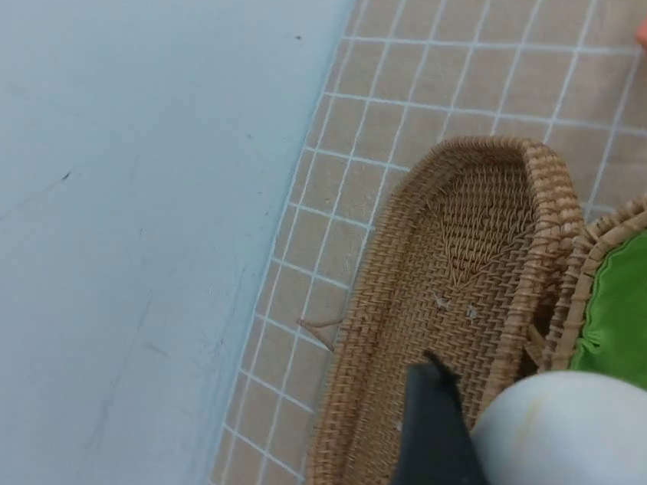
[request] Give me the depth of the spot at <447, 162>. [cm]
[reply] 42.4 centimeters
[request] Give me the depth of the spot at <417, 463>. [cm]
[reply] 8.2 centimeters
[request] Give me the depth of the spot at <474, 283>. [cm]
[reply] 40.8 centimeters
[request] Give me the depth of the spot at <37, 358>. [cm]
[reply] 46.3 centimeters
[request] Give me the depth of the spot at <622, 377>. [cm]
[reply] 29.5 centimeters
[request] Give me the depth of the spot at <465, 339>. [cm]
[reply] 40.0 centimeters
